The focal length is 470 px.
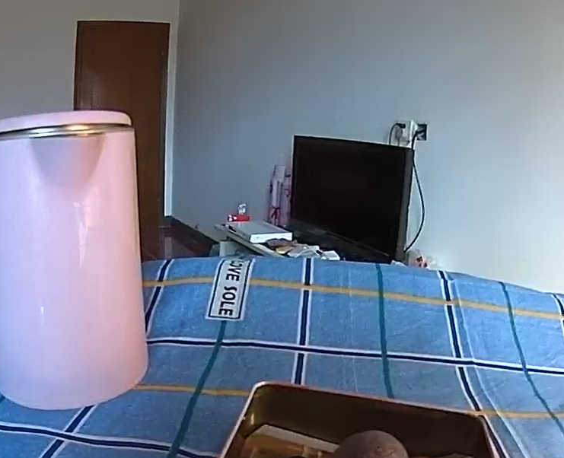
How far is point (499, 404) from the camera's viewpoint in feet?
1.170

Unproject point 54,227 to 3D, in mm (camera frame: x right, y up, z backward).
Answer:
(-151, 7, -287)

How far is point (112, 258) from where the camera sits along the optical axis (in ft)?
1.062

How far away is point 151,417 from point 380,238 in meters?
1.601

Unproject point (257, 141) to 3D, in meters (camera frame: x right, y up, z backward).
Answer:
(-0.151, 0.579, -3.034)

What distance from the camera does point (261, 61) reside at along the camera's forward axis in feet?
9.653

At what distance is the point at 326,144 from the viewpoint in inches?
82.24

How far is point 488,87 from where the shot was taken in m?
1.550

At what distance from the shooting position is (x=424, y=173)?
184.6 centimetres

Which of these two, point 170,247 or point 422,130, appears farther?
point 170,247

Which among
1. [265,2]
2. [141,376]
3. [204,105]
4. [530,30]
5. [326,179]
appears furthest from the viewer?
[204,105]

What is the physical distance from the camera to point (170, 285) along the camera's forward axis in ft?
1.572

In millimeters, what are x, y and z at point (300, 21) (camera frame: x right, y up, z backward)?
(122, 1235, -2551)

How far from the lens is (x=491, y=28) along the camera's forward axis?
150.0 cm

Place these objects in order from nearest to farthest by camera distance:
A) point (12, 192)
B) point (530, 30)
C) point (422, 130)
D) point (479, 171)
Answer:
point (12, 192) < point (530, 30) < point (479, 171) < point (422, 130)

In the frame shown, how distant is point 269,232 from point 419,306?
6.218ft

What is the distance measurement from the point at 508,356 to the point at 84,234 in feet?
1.351

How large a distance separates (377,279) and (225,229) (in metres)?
2.053

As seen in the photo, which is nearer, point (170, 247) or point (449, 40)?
point (449, 40)

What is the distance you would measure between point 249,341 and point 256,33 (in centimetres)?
295.0

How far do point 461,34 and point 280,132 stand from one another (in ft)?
4.487

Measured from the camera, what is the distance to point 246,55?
3.122m

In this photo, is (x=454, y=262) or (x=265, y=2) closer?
(x=454, y=262)
